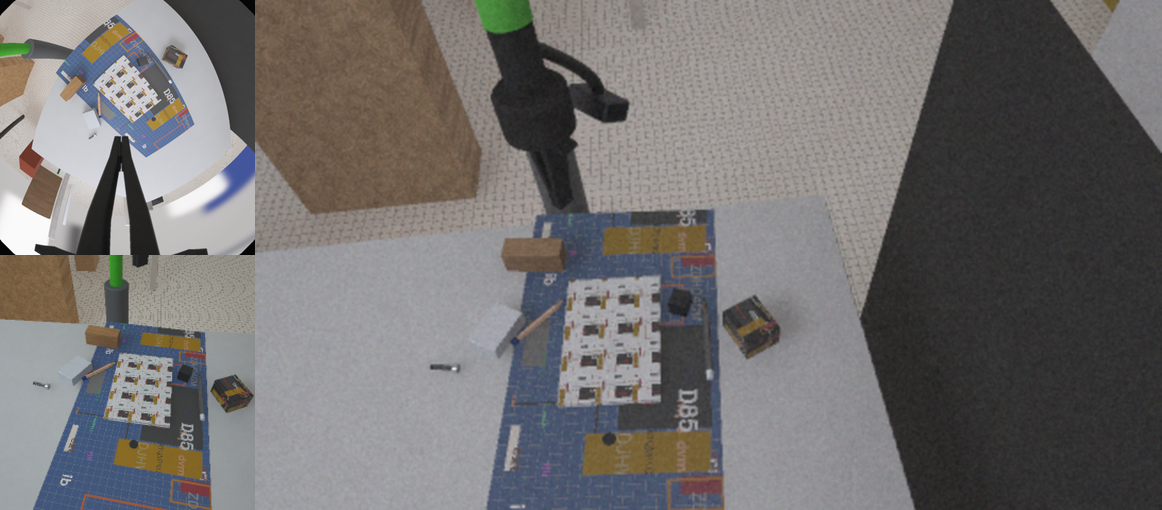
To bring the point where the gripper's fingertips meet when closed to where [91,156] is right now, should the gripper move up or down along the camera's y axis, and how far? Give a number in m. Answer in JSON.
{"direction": "down", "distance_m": 0.135}

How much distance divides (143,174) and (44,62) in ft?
5.235

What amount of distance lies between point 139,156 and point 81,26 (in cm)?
139.4

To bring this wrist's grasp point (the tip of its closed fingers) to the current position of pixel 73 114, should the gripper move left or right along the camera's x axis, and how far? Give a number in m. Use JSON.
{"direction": "left", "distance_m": 0.214}

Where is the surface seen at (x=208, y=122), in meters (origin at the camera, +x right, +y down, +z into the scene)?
(0.435, -0.028, 0.447)

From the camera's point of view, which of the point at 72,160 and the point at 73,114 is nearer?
the point at 73,114

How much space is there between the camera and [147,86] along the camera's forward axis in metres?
0.342

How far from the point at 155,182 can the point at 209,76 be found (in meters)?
0.752

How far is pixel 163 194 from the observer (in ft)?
2.802

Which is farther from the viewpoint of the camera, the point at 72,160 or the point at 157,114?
the point at 72,160

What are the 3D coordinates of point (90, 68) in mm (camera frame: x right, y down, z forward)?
(-127, -202, 303)

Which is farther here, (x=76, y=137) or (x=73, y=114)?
(x=76, y=137)

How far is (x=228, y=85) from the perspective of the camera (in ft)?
1.323

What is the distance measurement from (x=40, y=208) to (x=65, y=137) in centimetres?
218.8

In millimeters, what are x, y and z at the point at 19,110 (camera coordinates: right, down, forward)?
(-1813, -287, 1092)

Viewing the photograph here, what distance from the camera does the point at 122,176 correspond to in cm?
61.6

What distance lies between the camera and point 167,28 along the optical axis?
23.3cm

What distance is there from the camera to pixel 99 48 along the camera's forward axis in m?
0.269

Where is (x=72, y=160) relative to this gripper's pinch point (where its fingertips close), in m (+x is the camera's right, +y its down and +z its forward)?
(-0.309, 0.170, 0.416)

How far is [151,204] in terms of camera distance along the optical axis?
162.1cm

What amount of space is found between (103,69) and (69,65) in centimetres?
12.7

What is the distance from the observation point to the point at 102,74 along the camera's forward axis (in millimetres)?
319

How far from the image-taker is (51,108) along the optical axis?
36.2 centimetres

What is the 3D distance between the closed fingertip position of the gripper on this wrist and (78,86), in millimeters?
283

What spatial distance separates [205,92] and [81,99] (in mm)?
520
